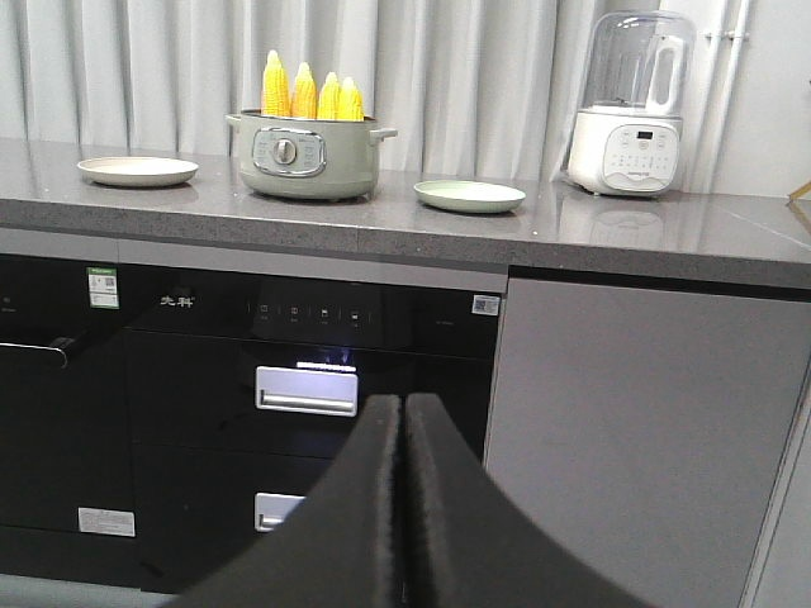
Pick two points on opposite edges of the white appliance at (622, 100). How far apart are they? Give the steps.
Physical size ≈ 22.2 cm
Opposite edges: (583, 96), (680, 108)
Apparent size = √((680 − 583)² + (108 − 96)²) = 98 px
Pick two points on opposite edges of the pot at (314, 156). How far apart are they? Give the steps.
Physical size ≈ 23.8 cm
Opposite edges: (238, 152), (378, 160)
Apparent size = √((378 − 238)² + (160 − 152)²) = 140 px
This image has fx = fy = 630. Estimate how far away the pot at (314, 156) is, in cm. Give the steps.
Depth = focal length × physical size / apparent size = 630 × 23.8 / 140 = 107.1 cm
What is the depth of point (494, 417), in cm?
102.7
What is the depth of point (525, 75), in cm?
145.5
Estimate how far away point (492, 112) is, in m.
1.50
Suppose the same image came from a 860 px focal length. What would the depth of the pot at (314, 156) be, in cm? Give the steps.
Depth = focal length × physical size / apparent size = 860 × 23.8 / 140 = 146.2 cm
